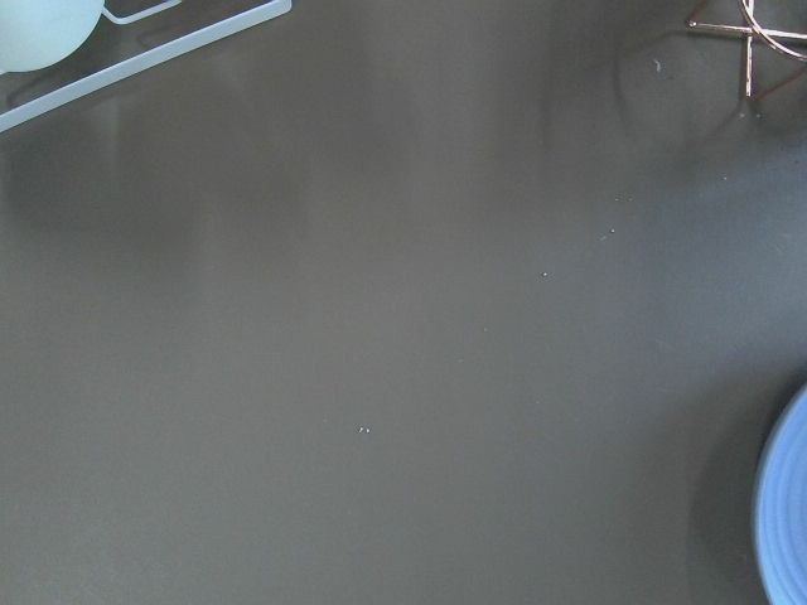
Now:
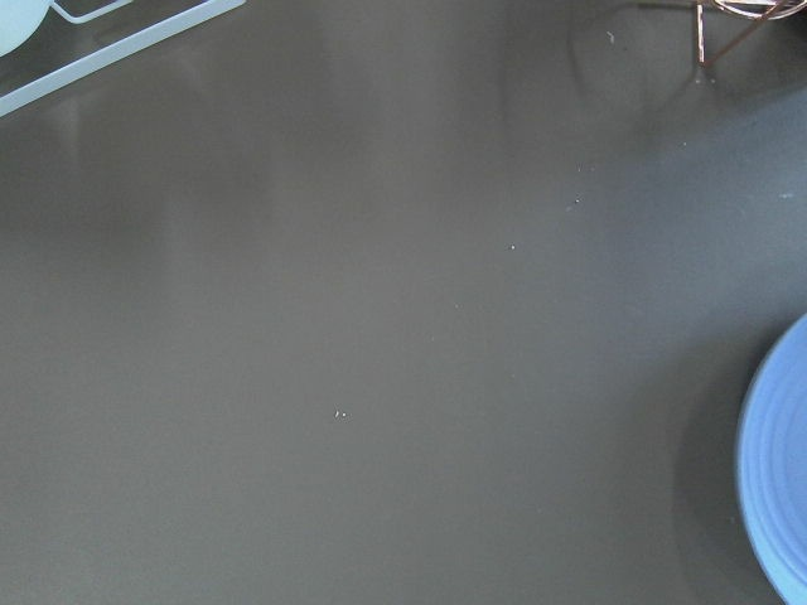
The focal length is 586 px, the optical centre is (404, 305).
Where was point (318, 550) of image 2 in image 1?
[333, 562]
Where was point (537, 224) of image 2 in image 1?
[571, 252]
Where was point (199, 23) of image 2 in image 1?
[243, 29]
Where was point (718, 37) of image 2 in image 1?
[768, 72]
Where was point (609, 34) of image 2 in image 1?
[656, 62]
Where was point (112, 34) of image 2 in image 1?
[156, 36]
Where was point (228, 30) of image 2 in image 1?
[272, 38]
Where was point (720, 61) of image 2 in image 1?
[768, 97]
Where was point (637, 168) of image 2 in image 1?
[675, 200]
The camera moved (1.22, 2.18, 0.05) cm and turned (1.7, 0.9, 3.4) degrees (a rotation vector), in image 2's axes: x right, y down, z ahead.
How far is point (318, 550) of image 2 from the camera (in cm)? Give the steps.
In image 1: (333, 562)
Lens distortion: small
With the camera's turn undone = (333, 562) rotated by (-1.7, -0.9, -3.4) degrees = (339, 588)
Shift in y = 588 - 550 = 38 px
Pixels from centre = 588 - 305 = 283 px
Depth = (focal length * move down - pixels from centre * move ahead) / shift = (586 * 2.18 - 283 * 0.05) / 38 = (1277.48 - 14.15) / 38 = 1263.33 / 38 = 33.2 cm
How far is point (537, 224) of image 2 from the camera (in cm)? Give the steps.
In image 1: (571, 252)
Lens distortion: small
With the camera's turn undone = (571, 252) rotated by (-1.7, -0.9, -3.4) degrees = (558, 260)
Shift in y = 260 - 224 = 36 px
Pixels from centre = 260 - 305 = -45 px
Depth = (focal length * move down - pixels from centre * move ahead) / shift = (586 * 2.18 - (-45) * 0.05) / 36 = (1277.48 - (-2.25)) / 36 = 1279.73 / 36 = 35.5 cm
